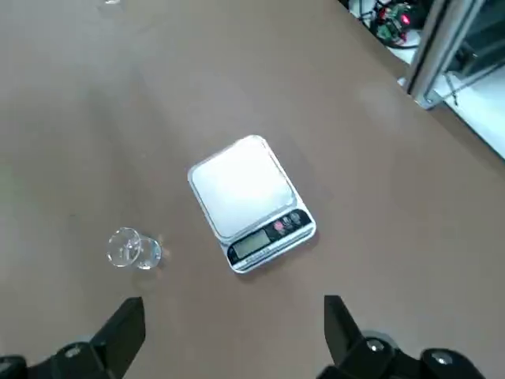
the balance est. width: 14cm.
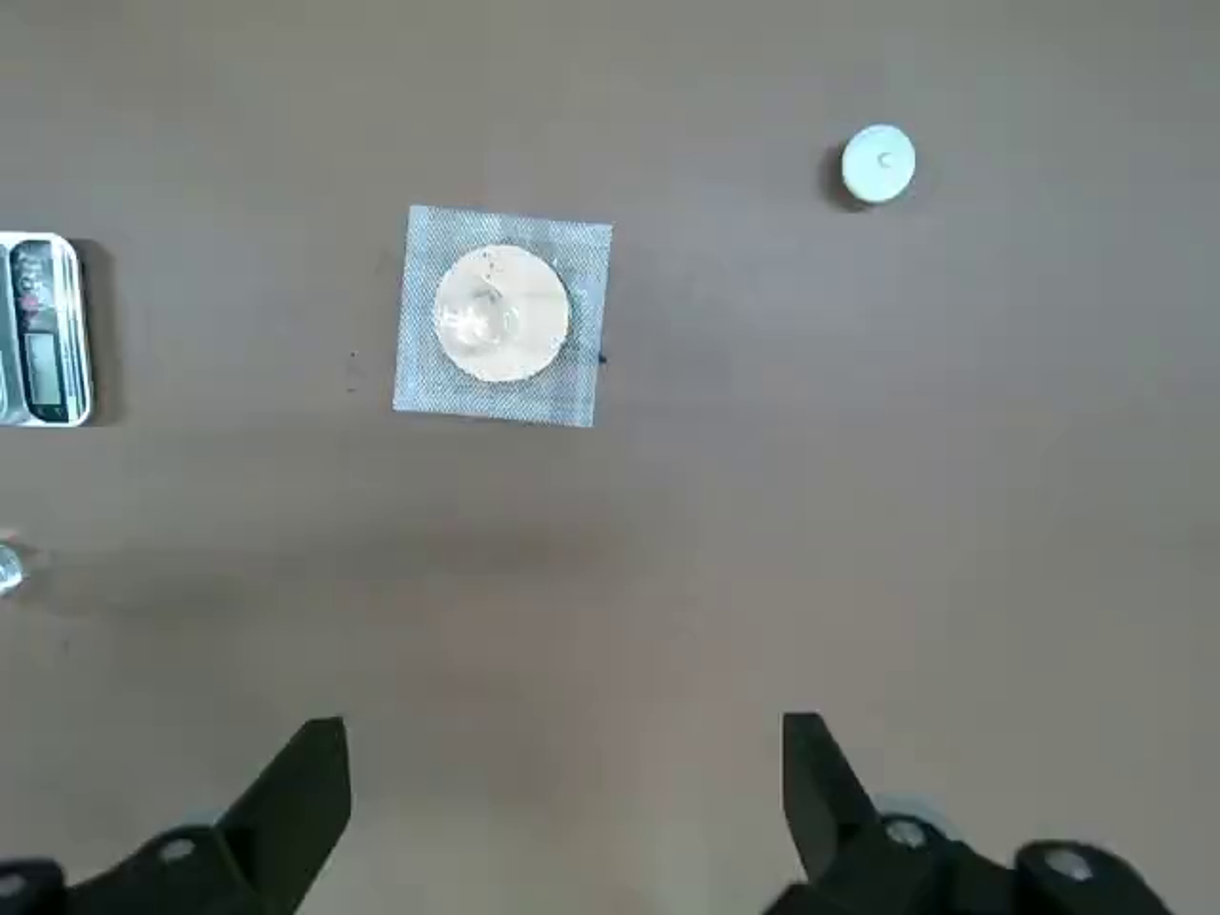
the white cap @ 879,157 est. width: 5cm.
